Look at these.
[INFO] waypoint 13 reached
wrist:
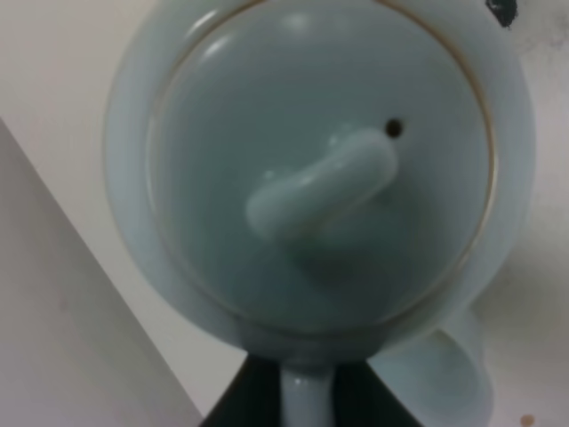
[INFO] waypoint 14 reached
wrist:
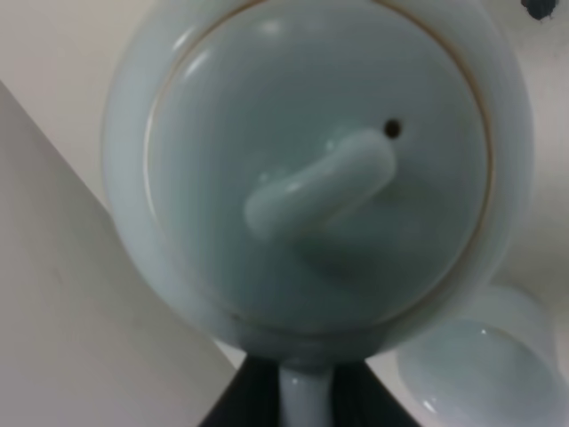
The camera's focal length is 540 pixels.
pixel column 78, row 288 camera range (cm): 36.0
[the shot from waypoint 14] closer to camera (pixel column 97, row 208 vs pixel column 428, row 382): pixel column 428, row 382
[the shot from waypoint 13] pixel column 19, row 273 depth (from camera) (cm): 34.2
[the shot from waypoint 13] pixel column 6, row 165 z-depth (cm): 34.7
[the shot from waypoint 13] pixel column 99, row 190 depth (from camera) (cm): 30.9
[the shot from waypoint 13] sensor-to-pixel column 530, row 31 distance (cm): 15.9
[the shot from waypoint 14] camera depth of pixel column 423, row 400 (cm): 19.8
